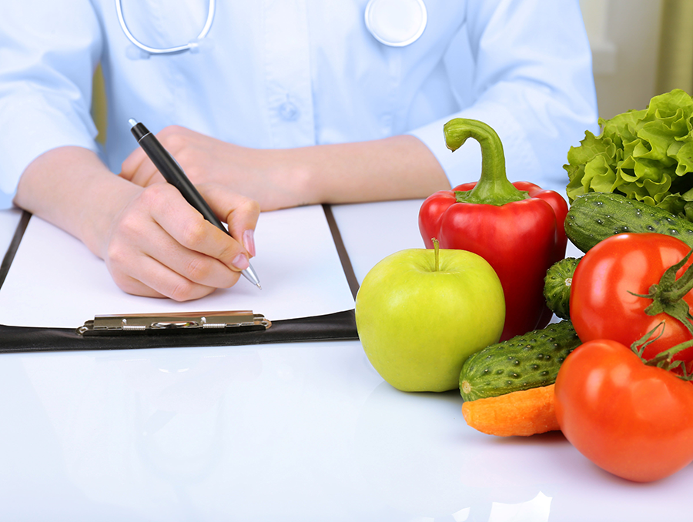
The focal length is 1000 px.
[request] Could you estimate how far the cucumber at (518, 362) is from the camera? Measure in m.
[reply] about 0.480 m
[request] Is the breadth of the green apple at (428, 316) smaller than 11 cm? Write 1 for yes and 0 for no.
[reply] 1
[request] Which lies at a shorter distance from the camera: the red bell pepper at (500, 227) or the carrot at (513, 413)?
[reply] the carrot
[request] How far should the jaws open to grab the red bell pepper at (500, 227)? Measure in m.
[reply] about 0.079 m
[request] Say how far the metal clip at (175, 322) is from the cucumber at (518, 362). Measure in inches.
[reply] about 8.0 in
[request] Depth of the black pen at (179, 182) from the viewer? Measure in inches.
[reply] about 25.4 in
